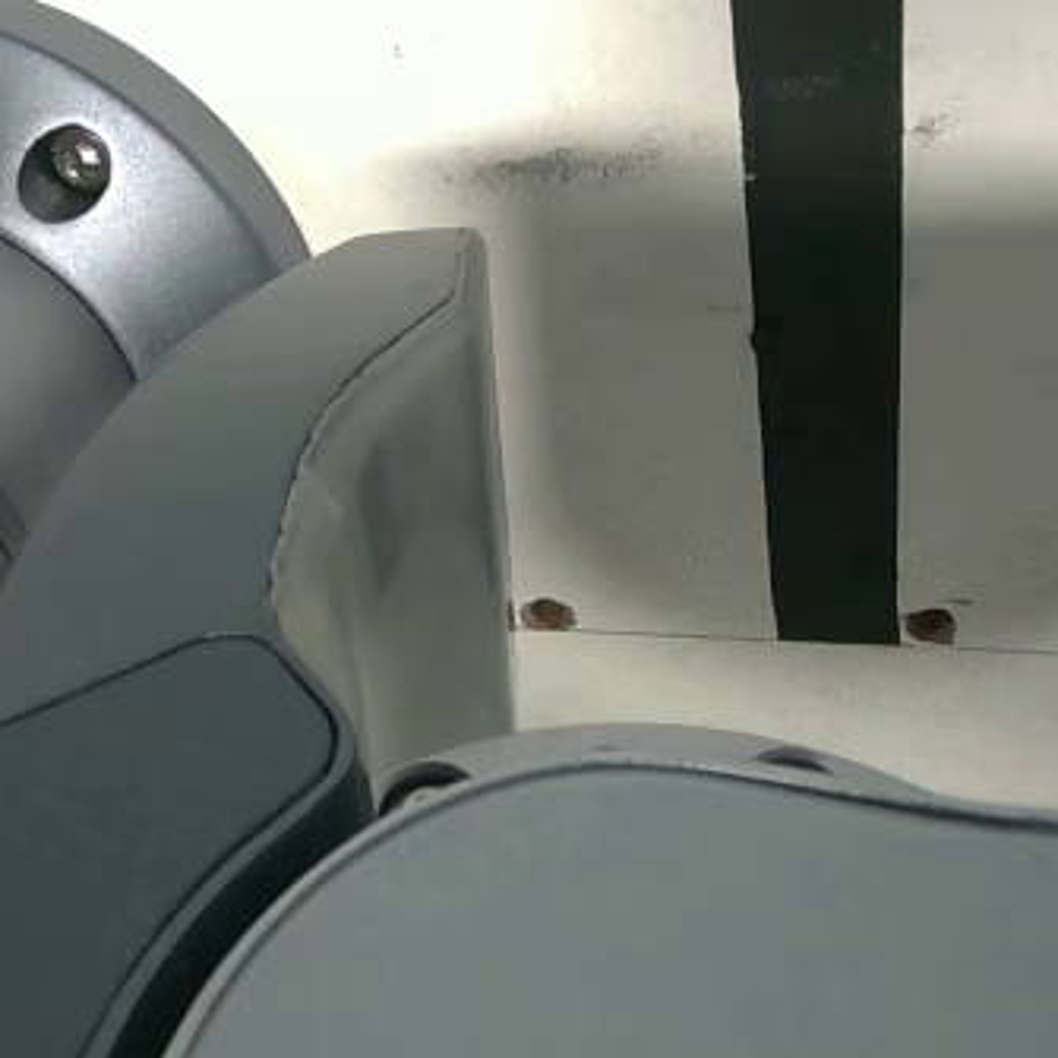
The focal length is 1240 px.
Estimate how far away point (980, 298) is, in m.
0.166
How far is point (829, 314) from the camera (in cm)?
17.3
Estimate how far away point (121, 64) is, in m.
0.168
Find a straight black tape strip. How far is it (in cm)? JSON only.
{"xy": [819, 134], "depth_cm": 15.8}
